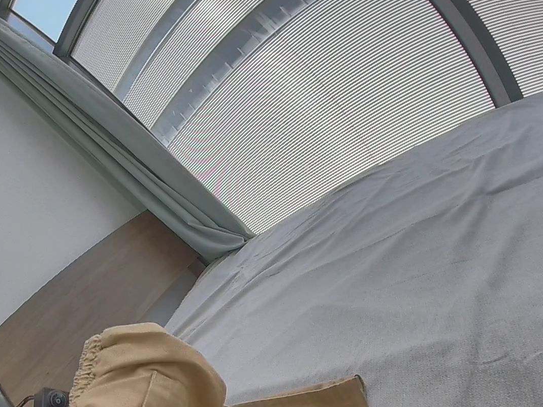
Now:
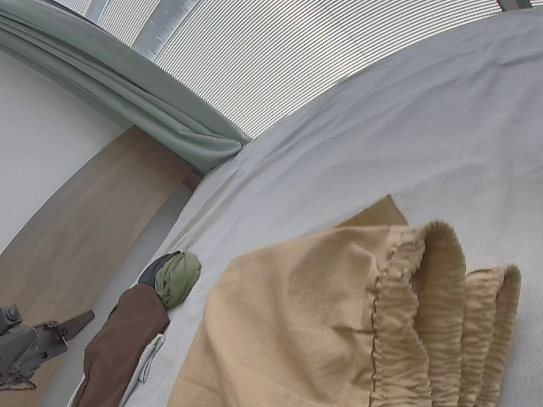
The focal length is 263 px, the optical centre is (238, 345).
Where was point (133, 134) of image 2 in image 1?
[147, 218]
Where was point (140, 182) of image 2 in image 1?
[148, 265]
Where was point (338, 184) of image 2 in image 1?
[320, 331]
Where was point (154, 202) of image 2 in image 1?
[159, 286]
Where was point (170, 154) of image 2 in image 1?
[179, 241]
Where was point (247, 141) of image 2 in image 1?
[251, 237]
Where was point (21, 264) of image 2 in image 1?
[25, 331]
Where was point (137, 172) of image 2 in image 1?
[147, 256]
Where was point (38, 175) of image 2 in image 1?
[53, 245]
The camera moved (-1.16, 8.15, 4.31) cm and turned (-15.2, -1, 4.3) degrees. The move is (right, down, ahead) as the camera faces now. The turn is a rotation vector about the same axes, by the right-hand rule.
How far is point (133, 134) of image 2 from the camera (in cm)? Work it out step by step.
In image 1: (147, 218)
Lens distortion: too large to triangulate
Depth by eye ≈ 103.1 cm
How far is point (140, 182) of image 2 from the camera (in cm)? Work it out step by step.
In image 1: (148, 265)
Lens distortion: too large to triangulate
Depth by eye ≈ 105.2 cm
